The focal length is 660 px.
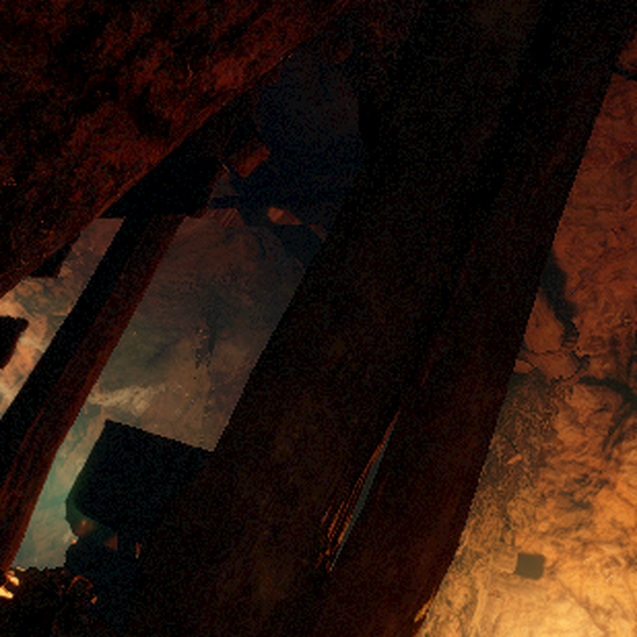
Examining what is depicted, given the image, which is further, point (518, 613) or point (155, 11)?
point (518, 613)

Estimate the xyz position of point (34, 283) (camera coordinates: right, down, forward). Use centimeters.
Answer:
(-390, -38, 957)

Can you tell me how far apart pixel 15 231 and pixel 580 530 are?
18.0ft

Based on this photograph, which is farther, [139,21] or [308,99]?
[308,99]

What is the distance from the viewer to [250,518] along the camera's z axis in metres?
1.30

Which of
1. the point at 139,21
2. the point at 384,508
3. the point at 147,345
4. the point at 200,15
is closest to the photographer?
the point at 384,508

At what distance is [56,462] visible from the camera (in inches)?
426

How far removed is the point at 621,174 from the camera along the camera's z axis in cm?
503

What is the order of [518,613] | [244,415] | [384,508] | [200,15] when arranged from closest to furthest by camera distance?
[384,508], [244,415], [200,15], [518,613]

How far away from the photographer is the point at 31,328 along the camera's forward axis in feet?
35.1

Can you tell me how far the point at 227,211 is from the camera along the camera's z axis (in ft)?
22.8

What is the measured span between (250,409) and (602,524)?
201 inches

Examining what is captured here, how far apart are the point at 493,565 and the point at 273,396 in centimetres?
494

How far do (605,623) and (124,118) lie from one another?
18.3ft

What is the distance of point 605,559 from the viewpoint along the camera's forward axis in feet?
17.7

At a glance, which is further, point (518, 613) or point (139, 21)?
point (518, 613)

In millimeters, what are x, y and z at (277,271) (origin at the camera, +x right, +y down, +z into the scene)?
(-520, -532, 8947)

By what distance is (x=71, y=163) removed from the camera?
1.70 m

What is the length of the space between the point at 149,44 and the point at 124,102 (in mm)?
146

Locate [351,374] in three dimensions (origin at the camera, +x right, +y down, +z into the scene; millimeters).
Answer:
(73, 128, 1422)

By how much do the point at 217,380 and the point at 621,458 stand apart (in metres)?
5.79

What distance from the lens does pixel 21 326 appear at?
3.12 meters

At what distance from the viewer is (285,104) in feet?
19.7
